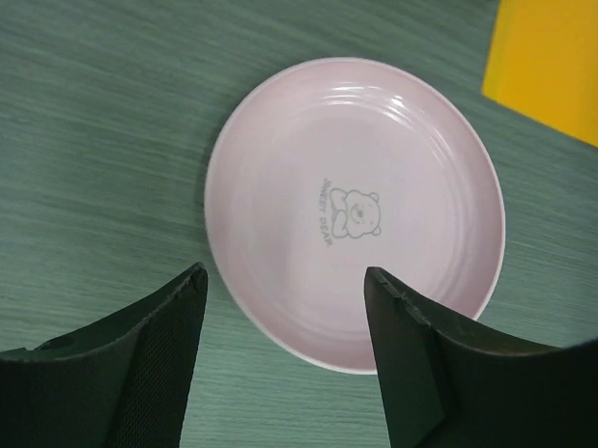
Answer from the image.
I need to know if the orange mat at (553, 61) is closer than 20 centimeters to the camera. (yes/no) no
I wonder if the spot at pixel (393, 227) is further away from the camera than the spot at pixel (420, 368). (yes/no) yes
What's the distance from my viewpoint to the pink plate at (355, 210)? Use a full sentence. Measured from the camera, the pink plate at (355, 210) is 27.1 centimeters away.
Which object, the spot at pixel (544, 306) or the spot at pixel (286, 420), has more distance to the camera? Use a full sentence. Measured from the camera, the farther of the spot at pixel (544, 306) and the spot at pixel (286, 420) is the spot at pixel (544, 306).
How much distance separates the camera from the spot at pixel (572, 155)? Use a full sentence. The spot at pixel (572, 155) is at a depth of 34.2 centimeters.
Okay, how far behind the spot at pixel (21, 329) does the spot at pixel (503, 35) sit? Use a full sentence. The camera's distance to the spot at pixel (503, 35) is greater than its distance to the spot at pixel (21, 329) by 10.9 centimeters.
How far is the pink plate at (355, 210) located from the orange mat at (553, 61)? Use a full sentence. The estimated distance from the orange mat at (553, 61) to the pink plate at (355, 210) is 23.5 centimeters.
